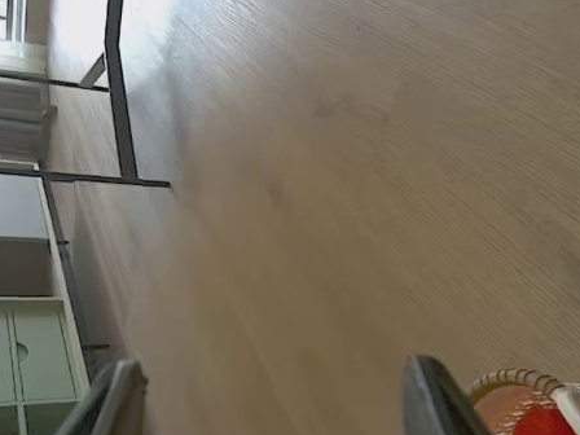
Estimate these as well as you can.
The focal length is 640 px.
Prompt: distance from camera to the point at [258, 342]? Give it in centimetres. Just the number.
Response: 124.3

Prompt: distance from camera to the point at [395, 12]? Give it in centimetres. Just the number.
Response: 89.2

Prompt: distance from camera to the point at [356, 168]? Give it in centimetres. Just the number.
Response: 95.2

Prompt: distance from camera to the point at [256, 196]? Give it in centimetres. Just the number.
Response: 130.2

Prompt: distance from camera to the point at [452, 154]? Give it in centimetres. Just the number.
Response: 74.7

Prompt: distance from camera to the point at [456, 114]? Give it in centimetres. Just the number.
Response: 75.0

